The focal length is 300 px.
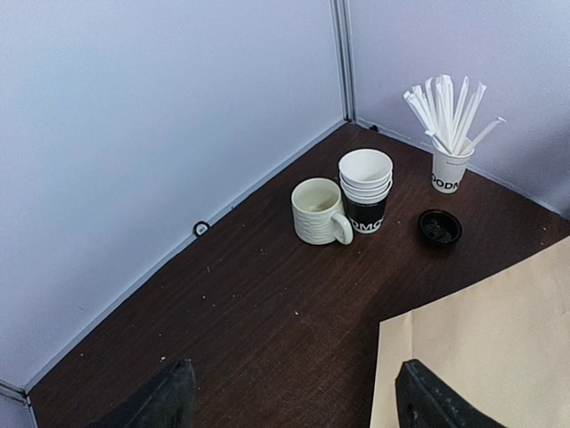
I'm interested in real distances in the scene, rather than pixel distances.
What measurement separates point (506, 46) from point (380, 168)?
1.291 feet

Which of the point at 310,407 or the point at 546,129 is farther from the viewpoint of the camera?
the point at 546,129

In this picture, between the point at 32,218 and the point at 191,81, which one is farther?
the point at 191,81

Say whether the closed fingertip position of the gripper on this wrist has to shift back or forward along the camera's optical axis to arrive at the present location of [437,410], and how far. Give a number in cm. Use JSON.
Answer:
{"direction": "back", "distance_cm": 3.1}

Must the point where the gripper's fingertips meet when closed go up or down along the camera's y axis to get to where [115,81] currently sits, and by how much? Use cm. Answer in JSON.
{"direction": "up", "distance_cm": 28.5}

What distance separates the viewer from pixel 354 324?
1.478ft

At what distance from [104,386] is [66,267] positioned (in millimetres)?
237

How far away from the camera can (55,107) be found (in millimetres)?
341

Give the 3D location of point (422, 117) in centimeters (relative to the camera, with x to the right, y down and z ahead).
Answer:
(23.6, -19.2, 48.7)

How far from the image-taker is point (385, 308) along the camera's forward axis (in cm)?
45.8

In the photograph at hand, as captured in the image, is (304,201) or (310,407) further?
(304,201)

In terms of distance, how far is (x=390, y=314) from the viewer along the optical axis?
449mm

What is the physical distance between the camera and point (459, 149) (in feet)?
1.719

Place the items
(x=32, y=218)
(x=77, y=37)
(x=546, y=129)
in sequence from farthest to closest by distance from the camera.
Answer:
(x=546, y=129)
(x=32, y=218)
(x=77, y=37)

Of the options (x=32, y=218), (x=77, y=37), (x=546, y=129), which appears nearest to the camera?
(x=77, y=37)

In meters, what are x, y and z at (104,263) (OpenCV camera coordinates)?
(-0.382, 0.082, 0.522)

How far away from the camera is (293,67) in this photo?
0.648 metres

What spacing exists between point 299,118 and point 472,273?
1.795 ft

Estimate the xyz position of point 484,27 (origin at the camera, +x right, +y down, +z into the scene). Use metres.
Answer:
(0.390, -0.398, 0.434)

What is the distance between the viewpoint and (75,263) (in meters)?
0.472

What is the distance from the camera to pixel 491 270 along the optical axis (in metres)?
0.455

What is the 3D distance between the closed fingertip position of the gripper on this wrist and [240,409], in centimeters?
37.8

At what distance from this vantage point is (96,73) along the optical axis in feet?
1.203

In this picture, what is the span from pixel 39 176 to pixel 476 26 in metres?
0.862

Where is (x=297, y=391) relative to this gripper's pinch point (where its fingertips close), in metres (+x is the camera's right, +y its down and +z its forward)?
(0.005, 0.195, 0.300)

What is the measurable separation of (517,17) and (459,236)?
1.494 feet

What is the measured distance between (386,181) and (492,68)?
14.93 inches
